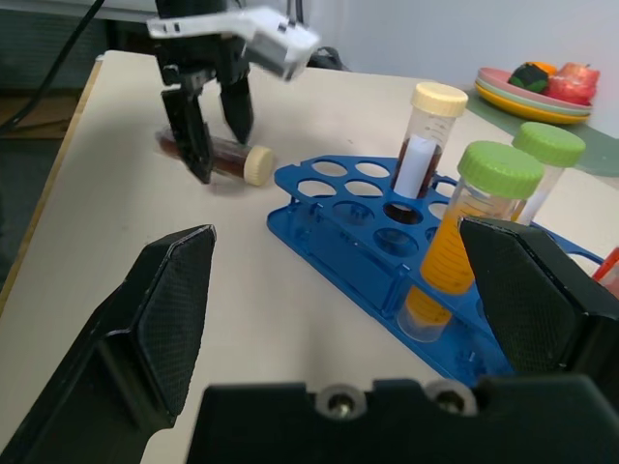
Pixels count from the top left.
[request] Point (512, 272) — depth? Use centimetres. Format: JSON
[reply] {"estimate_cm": 7.8}
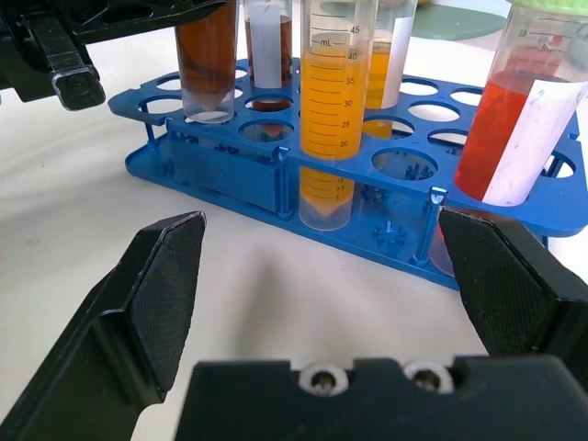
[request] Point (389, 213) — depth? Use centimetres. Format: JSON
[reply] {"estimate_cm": 19.2}
